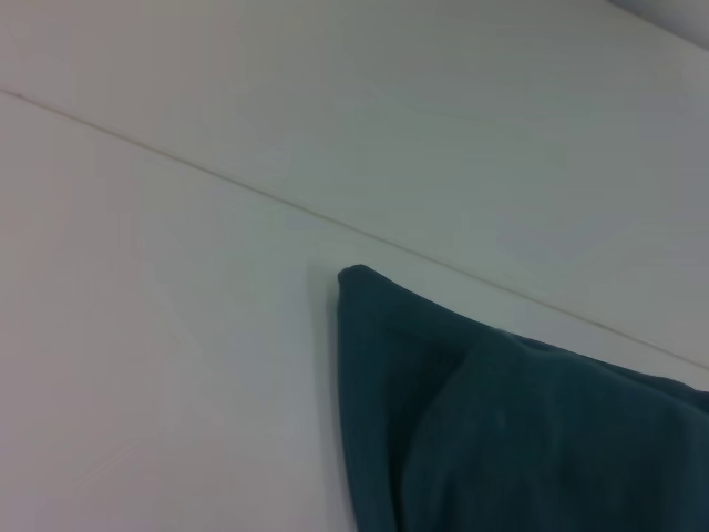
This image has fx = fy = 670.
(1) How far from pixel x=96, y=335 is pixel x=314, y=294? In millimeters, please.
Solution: roughly 88 millimeters
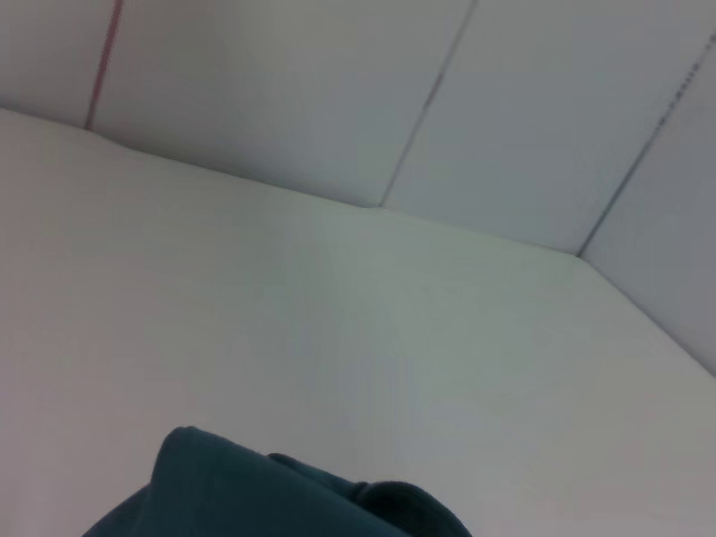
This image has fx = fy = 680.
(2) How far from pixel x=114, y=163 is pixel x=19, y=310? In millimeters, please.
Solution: roughly 315 millimeters
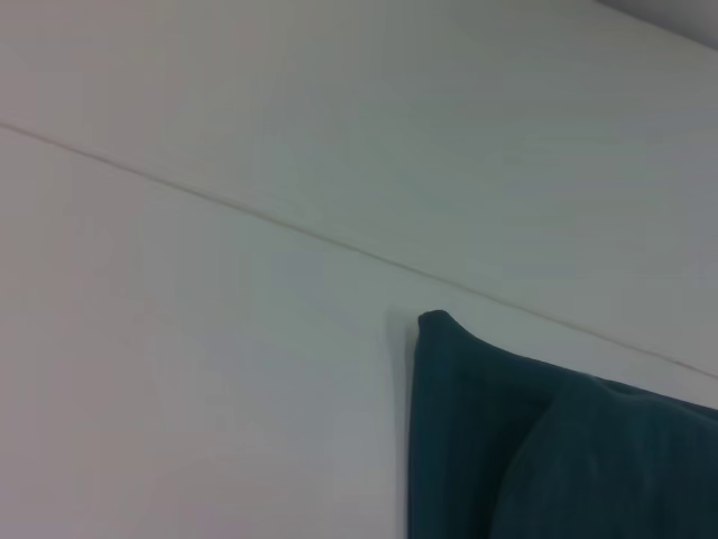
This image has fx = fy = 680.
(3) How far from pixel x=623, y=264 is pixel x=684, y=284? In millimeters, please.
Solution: roughly 38 millimeters
